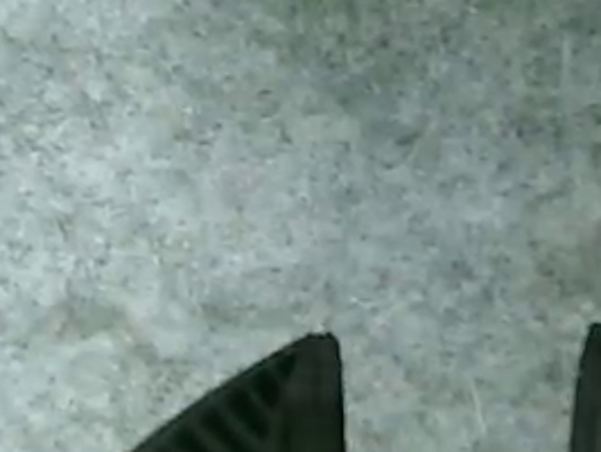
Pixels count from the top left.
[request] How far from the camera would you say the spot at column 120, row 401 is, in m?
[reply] 0.171 m.
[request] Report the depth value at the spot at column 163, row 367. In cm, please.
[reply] 16.8 cm.
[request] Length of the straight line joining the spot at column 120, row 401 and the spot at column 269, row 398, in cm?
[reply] 5.6 cm.
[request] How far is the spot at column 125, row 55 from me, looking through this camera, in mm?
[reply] 153 mm.
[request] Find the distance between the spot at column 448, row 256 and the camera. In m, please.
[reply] 0.157 m.
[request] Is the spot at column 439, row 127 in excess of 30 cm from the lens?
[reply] No.
